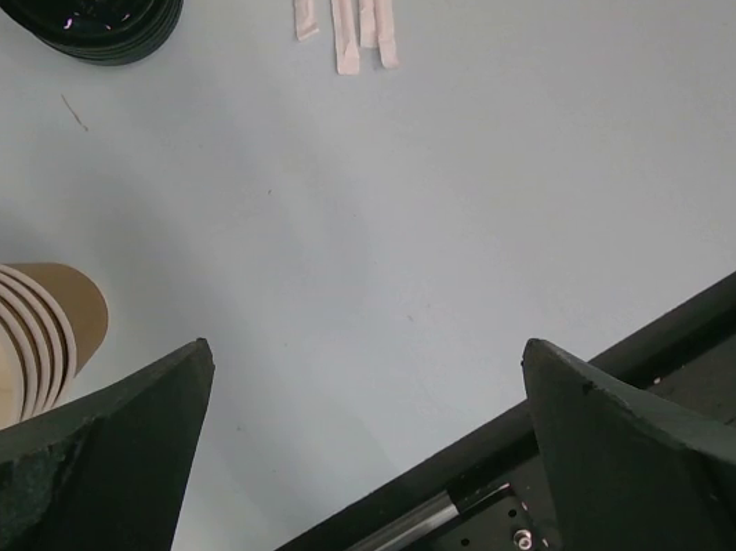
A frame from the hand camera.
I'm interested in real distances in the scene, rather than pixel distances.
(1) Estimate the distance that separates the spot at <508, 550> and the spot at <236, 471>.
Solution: 20.9 cm
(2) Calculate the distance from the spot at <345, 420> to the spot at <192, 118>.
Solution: 22.0 cm
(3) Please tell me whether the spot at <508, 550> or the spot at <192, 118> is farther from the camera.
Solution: The spot at <508, 550>
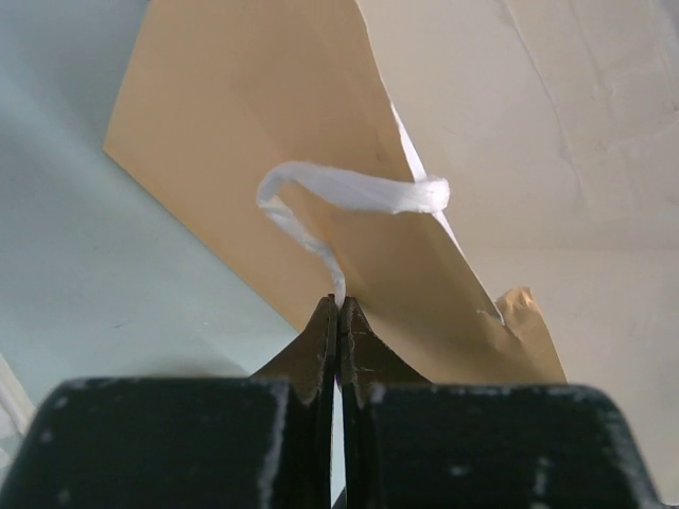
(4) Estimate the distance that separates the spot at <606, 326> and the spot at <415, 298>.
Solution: 11.8 cm
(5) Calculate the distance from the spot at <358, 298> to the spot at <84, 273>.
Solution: 21.3 cm
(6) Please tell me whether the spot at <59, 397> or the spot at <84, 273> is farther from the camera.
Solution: The spot at <84, 273>
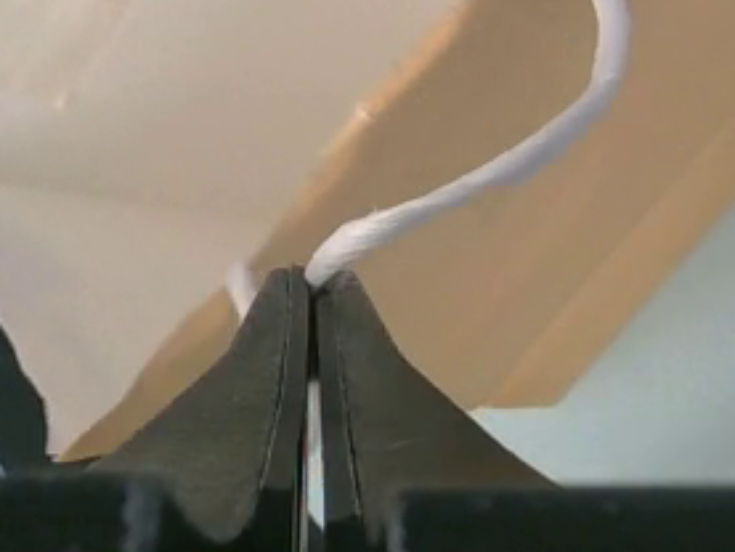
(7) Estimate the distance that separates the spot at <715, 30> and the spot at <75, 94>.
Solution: 18.9 cm
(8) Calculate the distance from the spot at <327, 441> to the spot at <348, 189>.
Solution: 12.2 cm
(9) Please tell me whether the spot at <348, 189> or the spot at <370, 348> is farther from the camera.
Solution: The spot at <348, 189>
